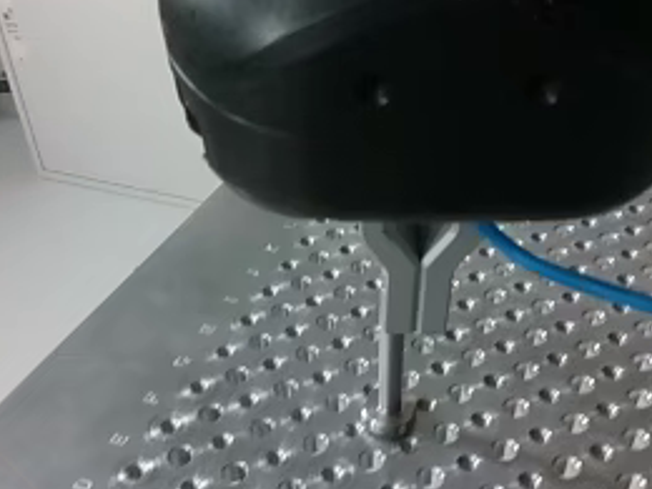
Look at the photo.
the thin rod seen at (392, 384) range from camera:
25 centimeters
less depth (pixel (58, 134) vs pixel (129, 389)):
Pixel (129, 389)
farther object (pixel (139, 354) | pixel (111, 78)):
Pixel (111, 78)
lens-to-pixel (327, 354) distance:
29 centimeters
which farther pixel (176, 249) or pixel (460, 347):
Pixel (176, 249)
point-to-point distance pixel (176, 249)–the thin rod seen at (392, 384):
14 centimeters
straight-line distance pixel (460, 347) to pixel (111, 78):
139 centimeters
